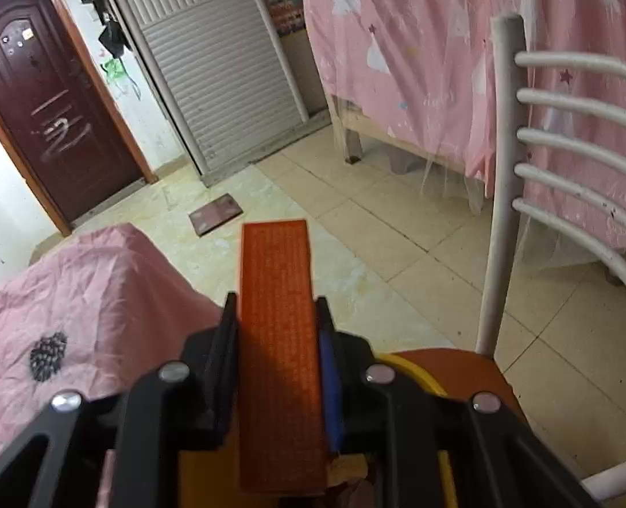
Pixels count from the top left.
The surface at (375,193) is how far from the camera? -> ~1.547 m
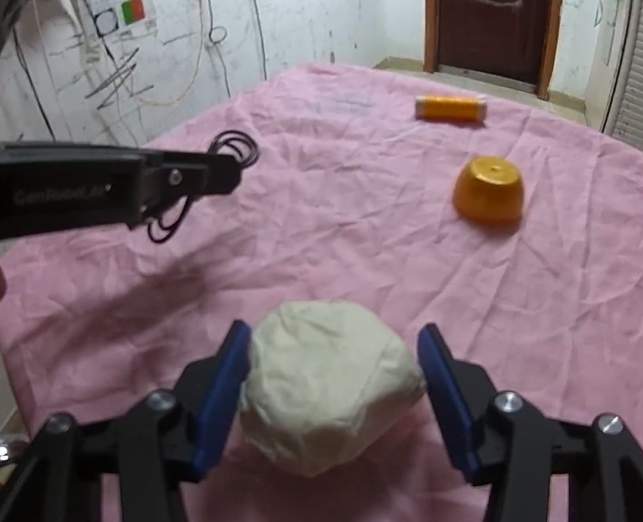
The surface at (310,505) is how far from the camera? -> ~0.100 m
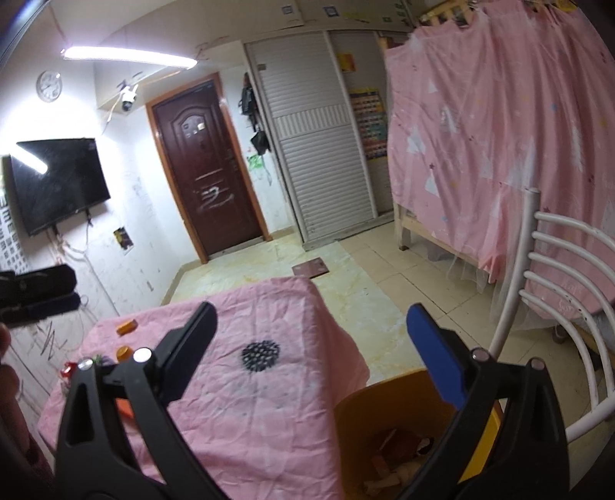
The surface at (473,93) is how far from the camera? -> ~0.749 m
